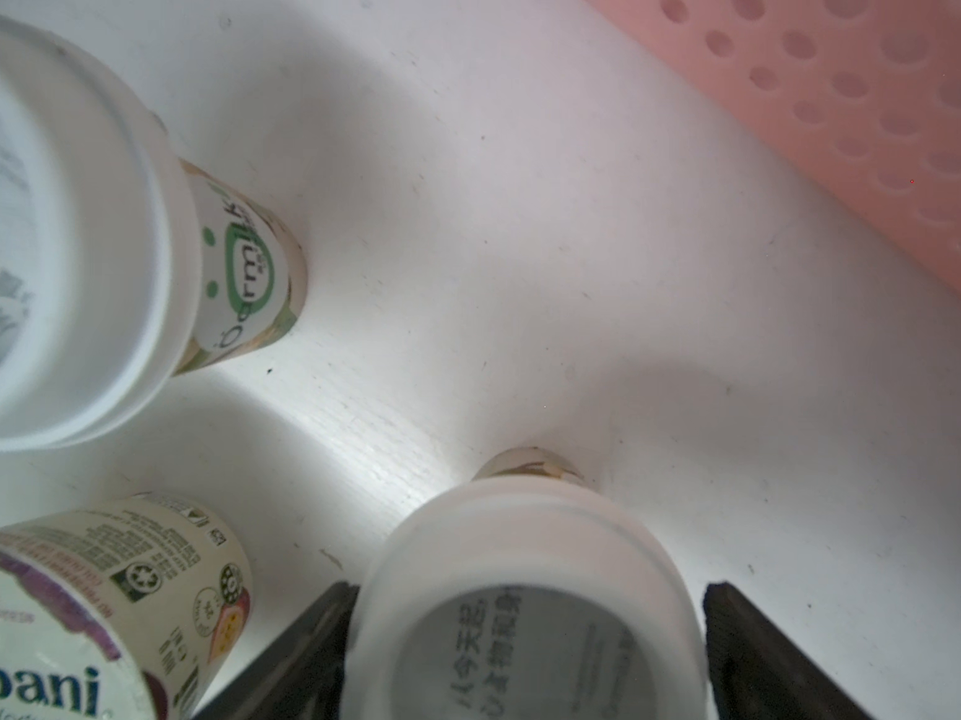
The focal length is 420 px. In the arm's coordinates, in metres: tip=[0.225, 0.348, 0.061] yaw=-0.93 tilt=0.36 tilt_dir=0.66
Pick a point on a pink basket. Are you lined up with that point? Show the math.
Pink basket: at (939, 106)
Where the gripper would land: (524, 508)
Error right in the image ≈ 0.089 m
Error up in the image ≈ 0.104 m
Image right, in the arm's axes = (cos(yaw), sin(yaw)) = (cos(-0.93), sin(-0.93)) = (0.598, -0.802)
Image up, in the arm's axes = (-sin(yaw), cos(yaw)) = (0.802, 0.598)
Move = error right × image right + error up × image up = 0.089 × (0.598, -0.802) + 0.104 × (0.802, 0.598) = (0.137, -0.009) m
Target = tip + move = (0.225, 0.348) + (0.137, -0.009) = (0.362, 0.339) m
Length of the move = √(0.137² + (-0.009)²) = 0.137 m
Lined up (within 0.02 m)? 0.137 ≥ 0.02, so no
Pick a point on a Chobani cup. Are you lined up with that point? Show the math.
Chobani cup: at (89, 609)
Where the gripper would land: (524, 508)
Error right in the image ≈ -0.099 m
Error up in the image ≈ -0.001 m
Image right, in the arm's axes = (cos(yaw), sin(yaw)) = (cos(-0.93), sin(-0.93)) = (0.598, -0.802)
Image up, in the arm's axes = (-sin(yaw), cos(yaw)) = (0.802, 0.598)
Move = error right × image right + error up × image up = -0.099 × (0.598, -0.802) + (-0.001) × (0.802, 0.598) = (-0.060, 0.079) m
Target = tip + move = (0.225, 0.348) + (-0.060, 0.079) = (0.165, 0.427) m
Length of the move = √((-0.060)² + 0.079²) = 0.099 m
Lined up (within 0.02 m)? 0.099 ≥ 0.02, so no
